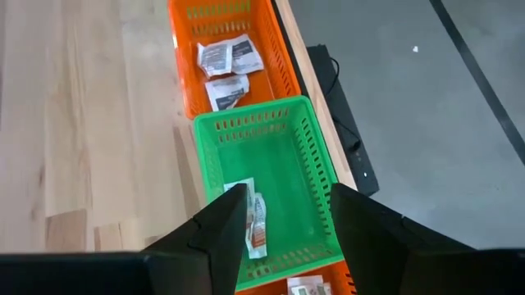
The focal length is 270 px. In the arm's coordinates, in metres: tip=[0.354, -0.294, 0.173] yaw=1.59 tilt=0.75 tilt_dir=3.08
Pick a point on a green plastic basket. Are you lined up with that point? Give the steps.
Green plastic basket: at (275, 180)
Spot straight below the gripper: (265, 230)
Gap right in the image ≈ 0.010 m
Gap up in the image ≈ 0.053 m
Image right, in the arm's axes = (cos(yaw), sin(yaw)) = (cos(1.59), sin(1.59)) = (-0.019, 1.000)
Image up, in the arm's axes = (-sin(yaw), cos(yaw)) = (-1.000, -0.019)
Move = gap right * image right + gap up * image up = 0.010 * (-0.019, 1.000) + 0.053 * (-1.000, -0.019) = (-0.053, 0.009) m
Target = tip + move = (0.354, -0.294) + (-0.053, 0.009) = (0.301, -0.285) m
Distance to move = sqrt((-0.053)^2 + 0.009^2) = 0.054 m
Lined up (within 0.02 m)? 0.054 >= 0.02, so no
